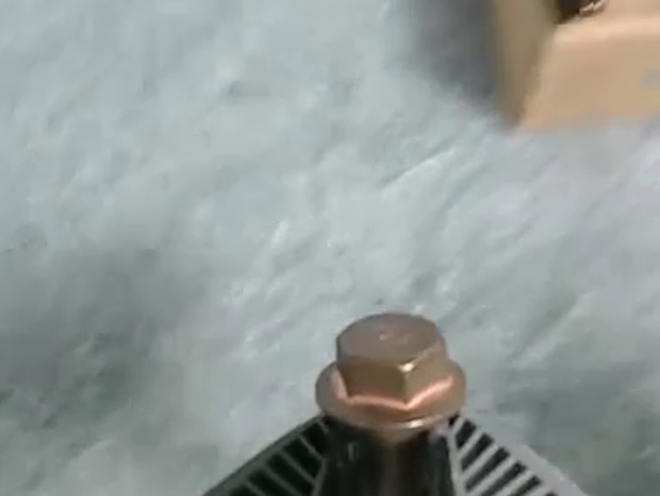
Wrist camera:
As for the spot at pixel column 195, row 363 and the spot at pixel column 344, row 375, the farther away is the spot at pixel column 195, row 363.
As for the copper bolt at column 393, row 381 and the spot at pixel column 170, row 302, the farther away is the spot at pixel column 170, row 302.
The distance between the camera and the spot at pixel column 352, row 81 comes out to 25cm.
The copper bolt at column 393, row 381 and the spot at pixel column 179, row 53 sit about 18cm from each other.
The camera depth at the spot at pixel column 179, row 53 is 26cm.
In the real scene, the spot at pixel column 352, row 81 and the spot at pixel column 344, row 375 are separated by 15cm, point to point.
The spot at pixel column 624, row 218 appears at a camera distance of 24cm.
